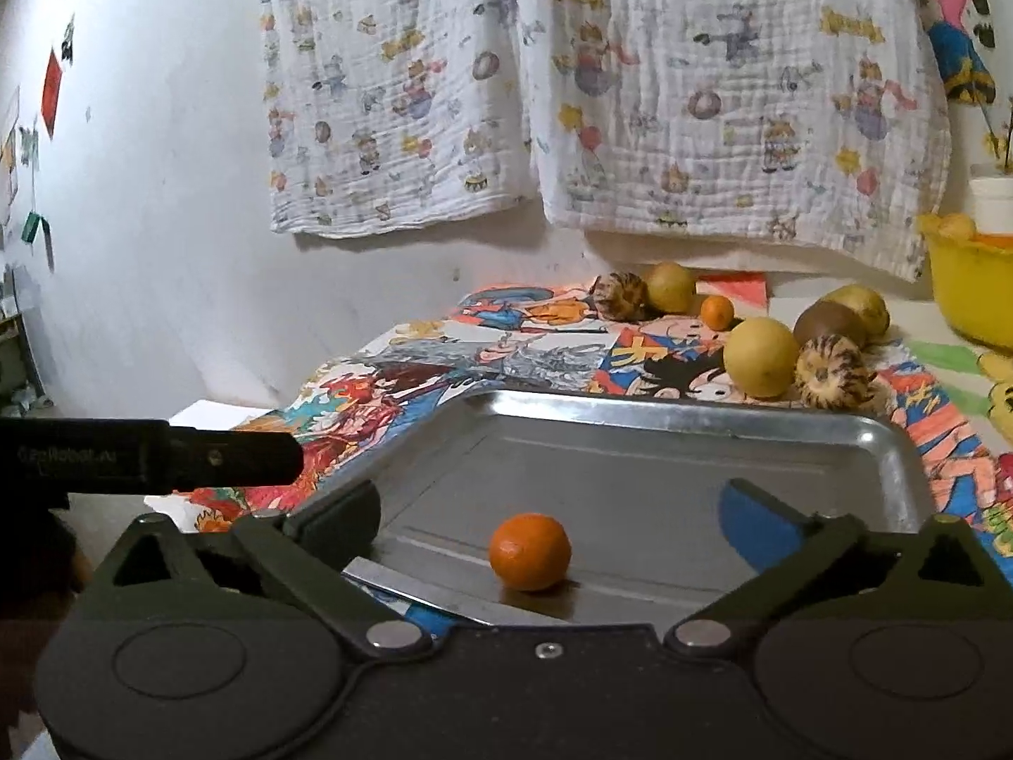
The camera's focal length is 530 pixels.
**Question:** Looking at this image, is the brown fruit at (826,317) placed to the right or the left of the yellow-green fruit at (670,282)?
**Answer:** right

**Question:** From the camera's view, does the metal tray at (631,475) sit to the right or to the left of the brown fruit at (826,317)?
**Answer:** left

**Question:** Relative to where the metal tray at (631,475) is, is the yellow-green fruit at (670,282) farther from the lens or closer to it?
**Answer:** farther

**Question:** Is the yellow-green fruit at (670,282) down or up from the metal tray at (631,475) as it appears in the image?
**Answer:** up

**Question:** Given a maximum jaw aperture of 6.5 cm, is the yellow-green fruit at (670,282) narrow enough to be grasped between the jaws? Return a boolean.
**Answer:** true

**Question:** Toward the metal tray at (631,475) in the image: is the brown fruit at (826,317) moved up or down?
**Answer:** down

